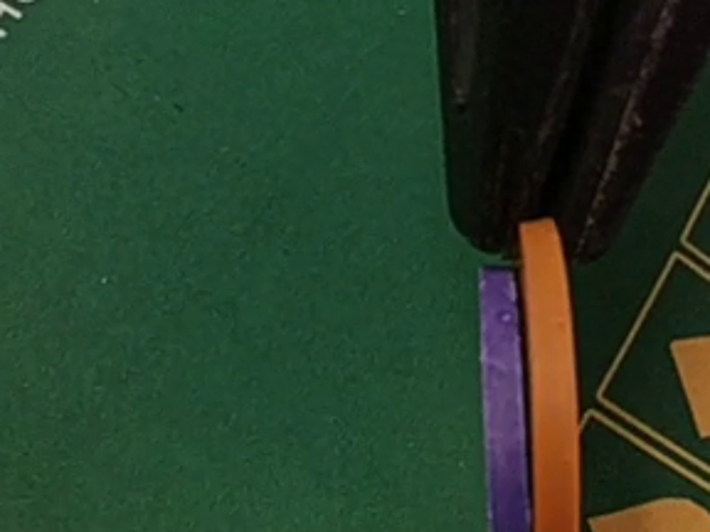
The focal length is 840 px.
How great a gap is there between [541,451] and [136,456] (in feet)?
0.35

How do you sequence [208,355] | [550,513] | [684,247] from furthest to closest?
[684,247]
[208,355]
[550,513]

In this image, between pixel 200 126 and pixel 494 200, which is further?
pixel 200 126

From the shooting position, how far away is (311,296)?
17.5 cm

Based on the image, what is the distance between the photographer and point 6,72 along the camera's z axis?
18.0cm

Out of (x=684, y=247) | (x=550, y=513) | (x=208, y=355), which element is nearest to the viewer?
(x=550, y=513)

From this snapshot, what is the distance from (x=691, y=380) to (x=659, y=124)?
0.12 metres

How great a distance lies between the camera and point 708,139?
0.20 meters

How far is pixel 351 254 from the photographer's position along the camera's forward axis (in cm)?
17.9

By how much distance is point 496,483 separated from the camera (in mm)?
76

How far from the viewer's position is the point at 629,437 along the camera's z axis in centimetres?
17.4

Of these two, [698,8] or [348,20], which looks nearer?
[698,8]

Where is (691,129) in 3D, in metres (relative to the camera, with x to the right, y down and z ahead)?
(0.086, -0.034, 0.201)

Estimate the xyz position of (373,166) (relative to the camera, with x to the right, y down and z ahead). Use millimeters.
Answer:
(4, -22, 186)

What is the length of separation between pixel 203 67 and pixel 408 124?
49 mm

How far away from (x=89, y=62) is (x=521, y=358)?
0.14 meters

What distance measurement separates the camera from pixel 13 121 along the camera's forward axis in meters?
0.18

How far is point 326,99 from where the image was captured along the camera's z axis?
7.45 inches

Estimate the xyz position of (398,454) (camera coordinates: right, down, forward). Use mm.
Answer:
(8, 38, 167)

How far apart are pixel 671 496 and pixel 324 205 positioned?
99 millimetres

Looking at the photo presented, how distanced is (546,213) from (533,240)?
0.01m

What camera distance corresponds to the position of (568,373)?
7.6 centimetres

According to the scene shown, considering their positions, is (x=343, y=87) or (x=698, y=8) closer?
(x=698, y=8)
